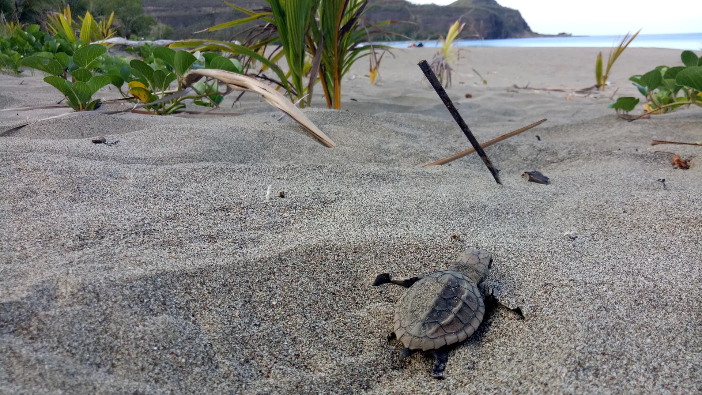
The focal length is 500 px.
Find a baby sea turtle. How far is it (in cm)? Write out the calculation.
Position in the image: (441, 307)
Opposite edges: (401, 358), (486, 251)
Apparent size = √((486 − 401)² + (358 − 251)²) = 137 px
True size ≈ 5.2 cm
Depth = focal length × true size ÷ apparent size = 500 × 5.2 ÷ 137 = 19.0 cm
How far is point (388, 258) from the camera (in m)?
0.22
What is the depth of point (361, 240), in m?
0.23
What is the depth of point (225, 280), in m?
0.19
